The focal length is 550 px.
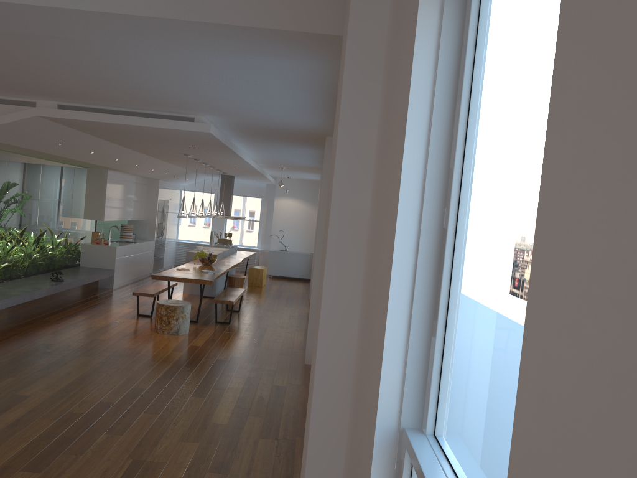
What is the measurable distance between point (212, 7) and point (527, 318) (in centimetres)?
252

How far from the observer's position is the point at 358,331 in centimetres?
176

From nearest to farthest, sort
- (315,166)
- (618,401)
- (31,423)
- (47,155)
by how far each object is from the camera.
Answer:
(618,401) < (31,423) < (47,155) < (315,166)

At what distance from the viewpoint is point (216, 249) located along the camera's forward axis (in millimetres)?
12114

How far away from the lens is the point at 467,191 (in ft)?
3.53

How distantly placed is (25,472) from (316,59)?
3084 millimetres

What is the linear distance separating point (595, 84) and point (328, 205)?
185cm

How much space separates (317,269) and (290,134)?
164 cm

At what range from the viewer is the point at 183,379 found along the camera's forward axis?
5.56 meters

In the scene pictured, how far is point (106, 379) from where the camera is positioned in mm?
5355

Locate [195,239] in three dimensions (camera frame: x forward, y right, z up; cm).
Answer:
(1579, -352, -3)

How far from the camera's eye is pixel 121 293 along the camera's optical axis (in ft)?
33.5

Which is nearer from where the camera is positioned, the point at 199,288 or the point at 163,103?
the point at 163,103

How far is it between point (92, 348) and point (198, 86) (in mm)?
3588

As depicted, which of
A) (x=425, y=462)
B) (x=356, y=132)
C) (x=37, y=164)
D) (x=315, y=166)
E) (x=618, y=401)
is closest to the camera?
(x=618, y=401)

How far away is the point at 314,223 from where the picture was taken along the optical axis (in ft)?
49.7

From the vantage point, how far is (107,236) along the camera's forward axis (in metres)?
11.9

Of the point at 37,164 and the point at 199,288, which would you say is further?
the point at 199,288

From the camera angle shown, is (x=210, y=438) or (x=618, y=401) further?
(x=210, y=438)

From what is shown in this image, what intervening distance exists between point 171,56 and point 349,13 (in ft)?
6.86

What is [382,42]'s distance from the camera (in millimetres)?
1766

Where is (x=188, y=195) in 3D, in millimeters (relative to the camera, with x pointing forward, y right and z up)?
(15768, -3725, 1253)

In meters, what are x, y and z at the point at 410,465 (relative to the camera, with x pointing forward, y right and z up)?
(1.15, 0.19, -0.47)
